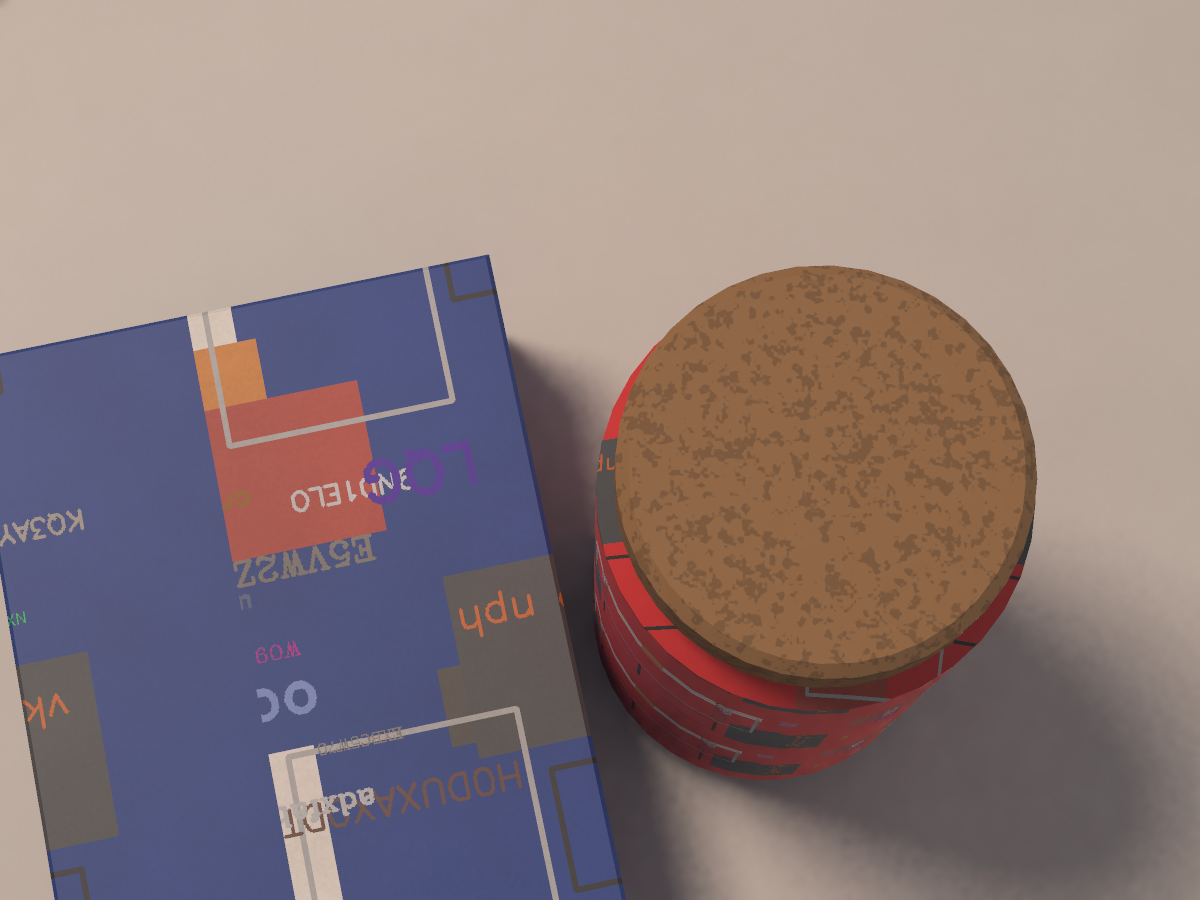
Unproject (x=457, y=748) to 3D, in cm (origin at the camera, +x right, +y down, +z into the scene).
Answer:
(-2.6, 5.5, 47.3)

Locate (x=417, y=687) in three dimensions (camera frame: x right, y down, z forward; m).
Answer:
(-0.034, 0.044, 0.476)

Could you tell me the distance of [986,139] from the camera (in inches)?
22.11

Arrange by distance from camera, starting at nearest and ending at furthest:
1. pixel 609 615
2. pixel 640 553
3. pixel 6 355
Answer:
pixel 640 553
pixel 609 615
pixel 6 355

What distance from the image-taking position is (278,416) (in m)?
0.486

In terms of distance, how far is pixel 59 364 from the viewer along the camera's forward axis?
48.8 centimetres

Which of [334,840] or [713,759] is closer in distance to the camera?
[334,840]

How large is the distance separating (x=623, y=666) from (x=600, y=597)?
20 millimetres

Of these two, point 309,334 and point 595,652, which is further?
point 595,652

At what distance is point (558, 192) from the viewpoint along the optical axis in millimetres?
558

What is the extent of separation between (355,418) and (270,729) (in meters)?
0.060

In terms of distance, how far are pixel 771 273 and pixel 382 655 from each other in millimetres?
121

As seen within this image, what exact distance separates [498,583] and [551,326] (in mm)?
89

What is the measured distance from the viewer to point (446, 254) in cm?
55.5

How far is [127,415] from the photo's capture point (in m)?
0.486

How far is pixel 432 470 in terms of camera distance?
484 millimetres

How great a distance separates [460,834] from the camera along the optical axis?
0.470m

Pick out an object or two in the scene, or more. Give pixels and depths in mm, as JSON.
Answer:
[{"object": "jar", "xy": [805, 517], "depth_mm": 390}]
